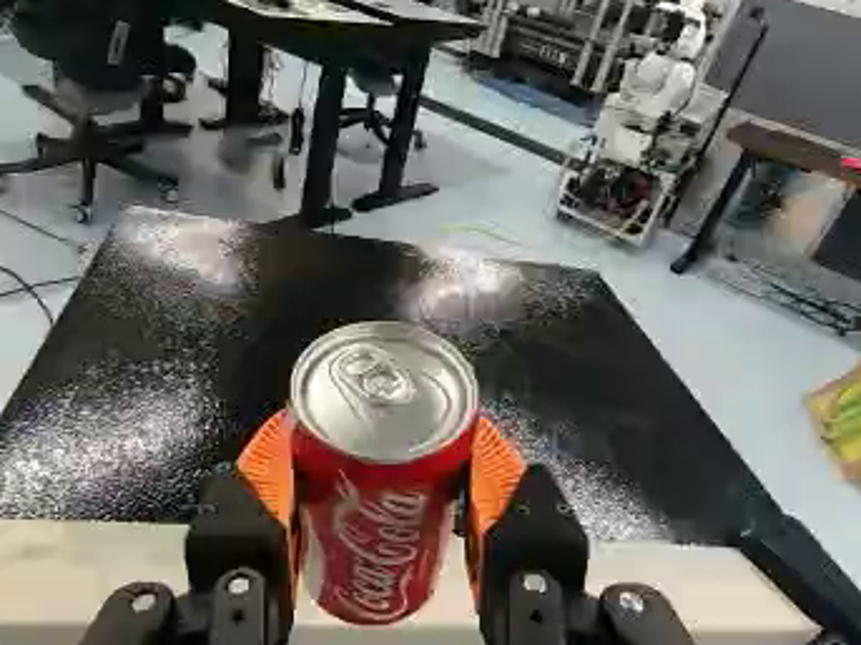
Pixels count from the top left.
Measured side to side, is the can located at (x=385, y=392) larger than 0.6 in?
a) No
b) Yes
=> b
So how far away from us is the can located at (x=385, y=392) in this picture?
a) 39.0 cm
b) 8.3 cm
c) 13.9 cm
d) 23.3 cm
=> c
